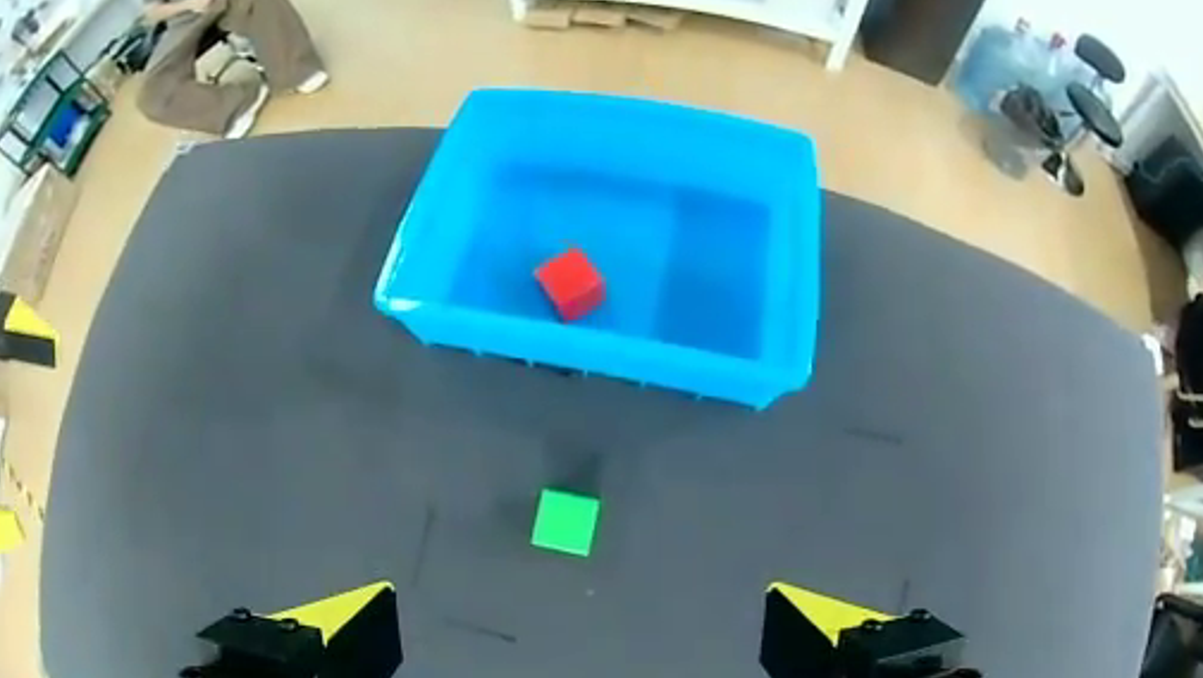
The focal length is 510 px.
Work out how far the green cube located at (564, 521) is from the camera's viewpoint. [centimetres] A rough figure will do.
I'd say 26 centimetres.
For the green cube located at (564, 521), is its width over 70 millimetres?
nope
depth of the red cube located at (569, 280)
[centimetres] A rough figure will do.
Around 28 centimetres.
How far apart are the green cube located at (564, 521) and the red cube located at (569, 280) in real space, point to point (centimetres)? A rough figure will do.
Close to 13 centimetres.
